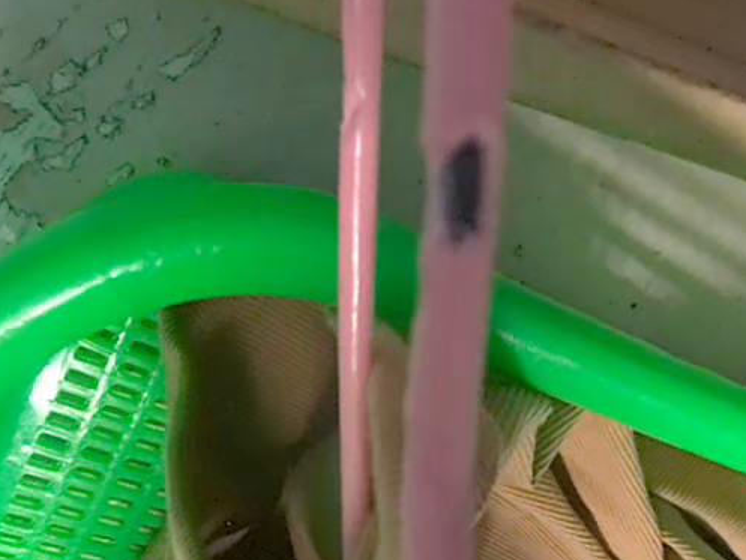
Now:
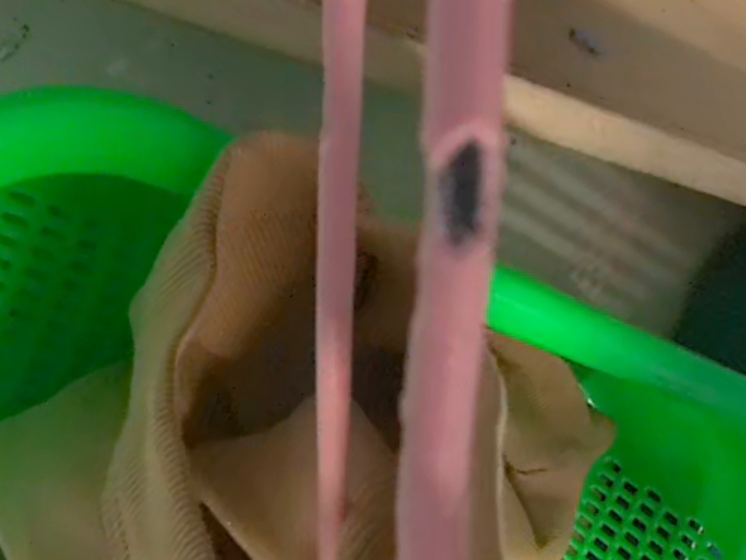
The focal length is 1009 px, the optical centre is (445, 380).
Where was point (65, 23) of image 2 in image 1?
[264, 26]
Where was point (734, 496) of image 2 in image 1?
out of view
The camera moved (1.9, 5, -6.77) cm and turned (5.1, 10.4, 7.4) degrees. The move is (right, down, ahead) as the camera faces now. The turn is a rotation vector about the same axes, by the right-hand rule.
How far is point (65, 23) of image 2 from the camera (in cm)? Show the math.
Match in image 1: (264, 26)
Lens distortion: small, but non-square pixels can throw off triangulation
Depth ≈ 29.1 cm
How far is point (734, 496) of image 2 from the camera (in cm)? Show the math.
Match in image 1: out of view, so can't triangulate
Depth ≈ 42.6 cm
